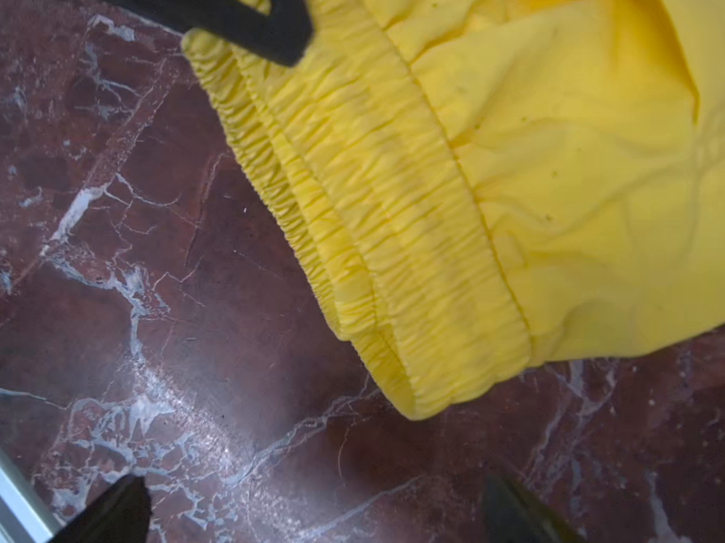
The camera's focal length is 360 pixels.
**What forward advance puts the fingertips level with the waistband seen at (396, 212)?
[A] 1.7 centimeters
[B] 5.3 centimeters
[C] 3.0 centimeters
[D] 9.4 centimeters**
[B]

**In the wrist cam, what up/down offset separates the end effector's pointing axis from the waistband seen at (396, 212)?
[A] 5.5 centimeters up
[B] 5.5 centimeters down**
[A]

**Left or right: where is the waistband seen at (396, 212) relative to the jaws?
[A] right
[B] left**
[A]

